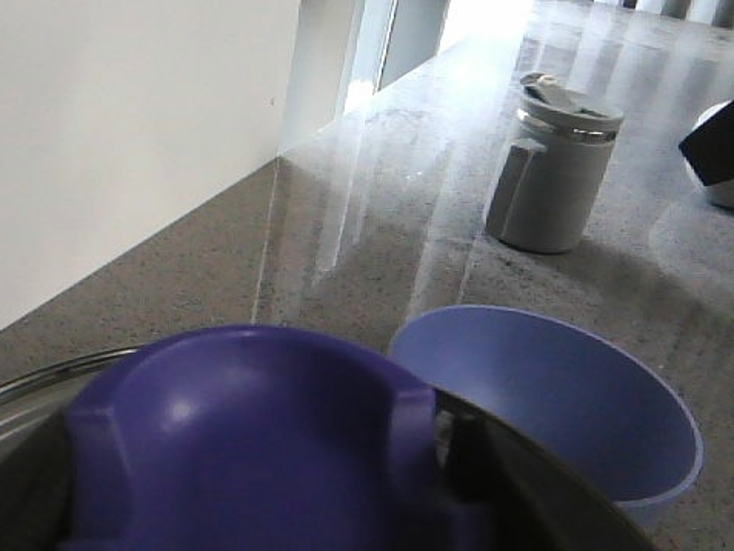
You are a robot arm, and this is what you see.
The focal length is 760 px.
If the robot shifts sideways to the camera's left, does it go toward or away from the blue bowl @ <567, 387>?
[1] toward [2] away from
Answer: 2
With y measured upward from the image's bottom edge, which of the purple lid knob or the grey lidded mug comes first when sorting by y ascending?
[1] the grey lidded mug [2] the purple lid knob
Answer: 2
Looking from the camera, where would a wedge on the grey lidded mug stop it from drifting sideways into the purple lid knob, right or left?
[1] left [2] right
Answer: 1
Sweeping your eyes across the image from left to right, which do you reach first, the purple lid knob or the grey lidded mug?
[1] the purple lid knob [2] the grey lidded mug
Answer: 1
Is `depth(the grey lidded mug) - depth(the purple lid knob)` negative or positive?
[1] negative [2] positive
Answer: 2
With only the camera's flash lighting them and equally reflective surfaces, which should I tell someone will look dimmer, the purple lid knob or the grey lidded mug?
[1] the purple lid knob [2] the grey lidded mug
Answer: 2
